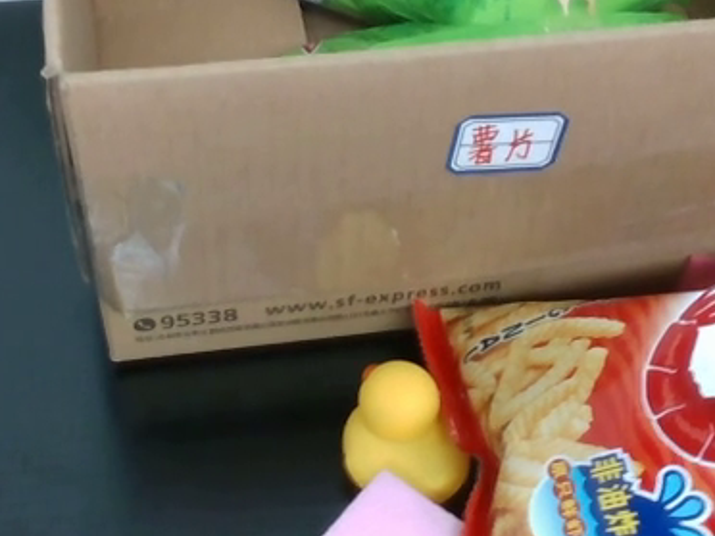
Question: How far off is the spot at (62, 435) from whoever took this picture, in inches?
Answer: It's about 17.7in away.

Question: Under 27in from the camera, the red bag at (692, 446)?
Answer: Yes

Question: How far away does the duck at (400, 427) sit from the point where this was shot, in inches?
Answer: Roughly 16.7in from the viewpoint.

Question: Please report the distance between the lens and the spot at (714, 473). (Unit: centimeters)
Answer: Looks like 36.3cm.

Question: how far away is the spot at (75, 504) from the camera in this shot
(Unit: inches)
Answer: Approximately 16.9in.

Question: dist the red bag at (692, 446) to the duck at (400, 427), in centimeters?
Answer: The distance is about 10.6cm.

